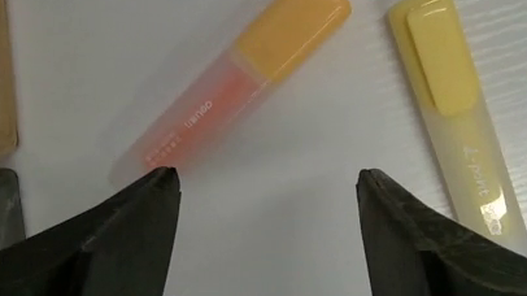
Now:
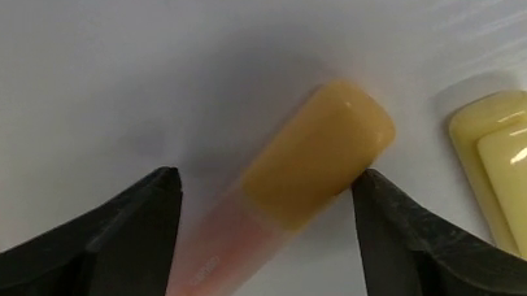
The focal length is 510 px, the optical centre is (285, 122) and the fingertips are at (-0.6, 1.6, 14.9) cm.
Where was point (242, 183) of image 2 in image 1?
[236, 44]
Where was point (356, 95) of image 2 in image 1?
out of view
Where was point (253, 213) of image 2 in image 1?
[244, 66]
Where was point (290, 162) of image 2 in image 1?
[275, 26]
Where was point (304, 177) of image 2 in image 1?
[285, 37]
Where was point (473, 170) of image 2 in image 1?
[403, 40]
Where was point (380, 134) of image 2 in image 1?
[342, 8]
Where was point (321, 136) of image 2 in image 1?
[299, 8]
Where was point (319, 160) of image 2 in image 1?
[297, 24]
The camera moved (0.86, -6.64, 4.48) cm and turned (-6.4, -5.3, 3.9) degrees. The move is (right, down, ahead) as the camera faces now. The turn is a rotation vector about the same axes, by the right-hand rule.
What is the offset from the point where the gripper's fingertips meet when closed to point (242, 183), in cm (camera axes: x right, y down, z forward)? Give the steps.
In image 1: (236, 44)
Lens distortion: small
Without the rotation = (236, 44) rotated by (6.4, 5.3, -3.9) degrees = (276, -13)
Parallax in y = -13 − 183 = -196 px
Pixels from centre = -13 − 122 = -135 px
Depth = (focal length × move down − pixels from centre × move ahead) ÷ parallax = (510 × (-6.64) − (-135) × 4.48) ÷ (-196) = (-3386.4 − (-604.8)) ÷ (-196) = -2781.6 ÷ (-196) = 14.2 cm
Right of the camera = (x − centre x) × depth ÷ focal length = (242 − 285) × 14.2 ÷ 510 = -1.2 cm
Down from the camera = (y − centre y) × depth ÷ focal length = (183 − 122) × 14.2 ÷ 510 = 1.7 cm
Offset = (right, down, depth) − fingertips = (-1.2, 1.7, 14.2) − (-0.6, 1.6, 14.9) = (-0.6, 0.1, -0.7) cm
Between the fingers? yes
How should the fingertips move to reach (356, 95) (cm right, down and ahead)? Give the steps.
In image 1: out of view, so can't triangulate
Estimated depth ≈ 13.1 cm
Right of the camera = (x − centre x) × depth ÷ focal length = (356 − 285) × 13.1 ÷ 510 = 1.8 cm
Down from the camera = (y − centre y) × depth ÷ focal length = (95 − 122) × 13.1 ÷ 510 = -0.7 cm
Offset = (right, down, depth) − fingertips = (1.8, -0.7, 13.1) − (-0.6, 1.6, 14.9) = (2.4, -2.3, -1.8) cm
Between the fingers? no
